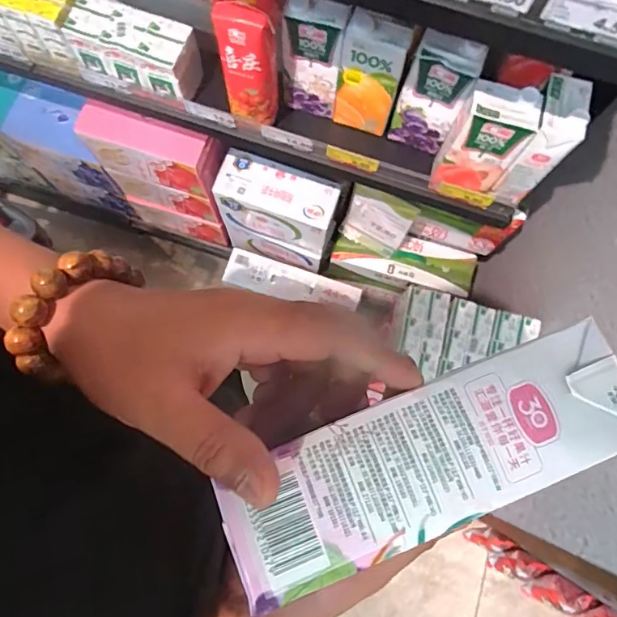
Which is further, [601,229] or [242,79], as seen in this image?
[601,229]

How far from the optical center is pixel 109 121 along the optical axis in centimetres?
92.9

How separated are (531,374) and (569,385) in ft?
0.06

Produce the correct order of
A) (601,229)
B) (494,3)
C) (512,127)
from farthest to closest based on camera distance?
(601,229), (512,127), (494,3)

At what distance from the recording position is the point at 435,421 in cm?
20.0

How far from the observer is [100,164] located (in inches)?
40.92

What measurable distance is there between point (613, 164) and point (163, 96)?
2.613ft

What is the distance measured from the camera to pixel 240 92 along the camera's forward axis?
2.312 feet

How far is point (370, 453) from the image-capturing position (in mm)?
195

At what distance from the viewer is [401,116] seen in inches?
29.03

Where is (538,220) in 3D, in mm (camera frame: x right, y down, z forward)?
(512, -196, 1019)

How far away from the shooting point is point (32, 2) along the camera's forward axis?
0.70m

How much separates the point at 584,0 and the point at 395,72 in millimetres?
285

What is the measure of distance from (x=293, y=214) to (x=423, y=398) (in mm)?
829

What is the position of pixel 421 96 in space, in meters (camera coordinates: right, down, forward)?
(0.169, -0.318, 0.686)

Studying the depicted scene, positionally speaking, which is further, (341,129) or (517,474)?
(341,129)

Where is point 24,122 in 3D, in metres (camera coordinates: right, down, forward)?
(-0.660, -0.432, 1.064)

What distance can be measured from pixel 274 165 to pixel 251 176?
5.6cm

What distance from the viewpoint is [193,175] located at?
0.94 m

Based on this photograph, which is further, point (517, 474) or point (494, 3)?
point (494, 3)

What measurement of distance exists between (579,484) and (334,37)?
724mm

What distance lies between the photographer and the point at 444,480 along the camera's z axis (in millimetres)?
193

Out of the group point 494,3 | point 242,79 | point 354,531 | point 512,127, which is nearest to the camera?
point 354,531
